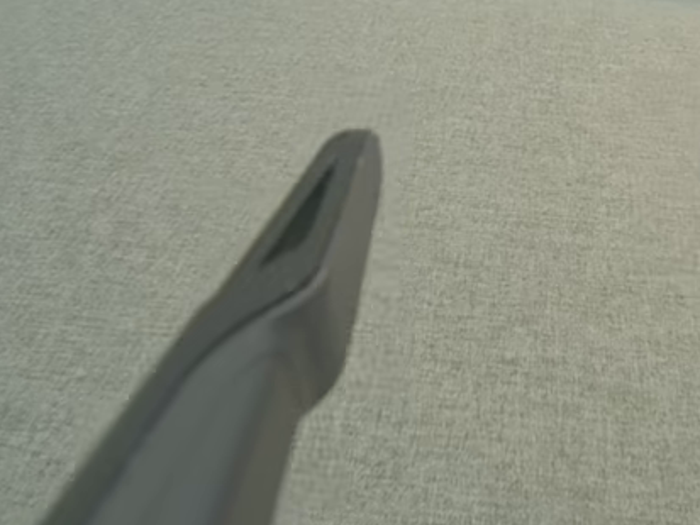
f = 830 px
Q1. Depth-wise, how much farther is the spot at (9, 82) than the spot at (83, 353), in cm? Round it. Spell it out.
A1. twelve centimetres

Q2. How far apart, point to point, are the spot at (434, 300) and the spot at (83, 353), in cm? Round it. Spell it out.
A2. ten centimetres

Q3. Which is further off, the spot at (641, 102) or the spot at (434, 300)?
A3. the spot at (641, 102)

